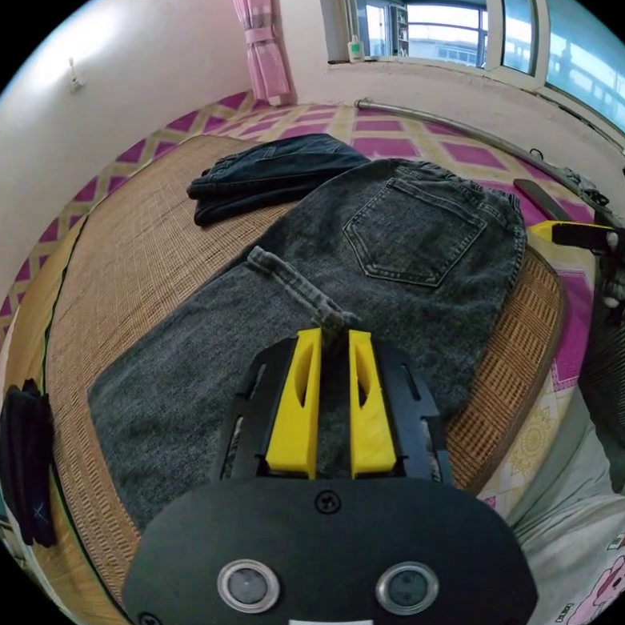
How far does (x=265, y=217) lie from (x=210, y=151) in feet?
2.421

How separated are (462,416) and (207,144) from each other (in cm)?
133.2

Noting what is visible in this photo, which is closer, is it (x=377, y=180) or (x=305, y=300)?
(x=305, y=300)

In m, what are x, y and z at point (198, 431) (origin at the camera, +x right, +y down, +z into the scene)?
(-0.112, 0.110, 0.182)

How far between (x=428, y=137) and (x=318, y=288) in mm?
731

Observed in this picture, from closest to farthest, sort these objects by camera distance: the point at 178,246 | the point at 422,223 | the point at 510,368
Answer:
1. the point at 510,368
2. the point at 422,223
3. the point at 178,246

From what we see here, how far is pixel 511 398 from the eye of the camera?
0.518ft

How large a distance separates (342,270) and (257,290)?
99mm

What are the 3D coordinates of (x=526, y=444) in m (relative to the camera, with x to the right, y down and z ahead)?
(0.212, 0.130, 0.131)

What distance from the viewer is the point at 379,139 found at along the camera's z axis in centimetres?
55.5

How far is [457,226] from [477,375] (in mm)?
193

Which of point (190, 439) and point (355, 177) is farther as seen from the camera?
point (355, 177)

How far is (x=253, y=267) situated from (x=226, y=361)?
0.116m

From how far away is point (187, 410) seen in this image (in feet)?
0.628

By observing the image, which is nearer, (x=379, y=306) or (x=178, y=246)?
(x=379, y=306)

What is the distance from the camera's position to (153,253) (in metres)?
0.385

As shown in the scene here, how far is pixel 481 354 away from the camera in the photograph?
179 mm

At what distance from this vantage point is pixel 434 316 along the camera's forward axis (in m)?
0.201

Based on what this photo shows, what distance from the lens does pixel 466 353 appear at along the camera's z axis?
0.179 m

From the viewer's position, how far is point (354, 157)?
36.9cm

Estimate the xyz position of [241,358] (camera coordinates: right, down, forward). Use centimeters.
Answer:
(-7.1, 4.4, 21.4)

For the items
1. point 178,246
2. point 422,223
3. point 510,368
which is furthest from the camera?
point 178,246

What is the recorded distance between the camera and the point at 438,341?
0.191 m
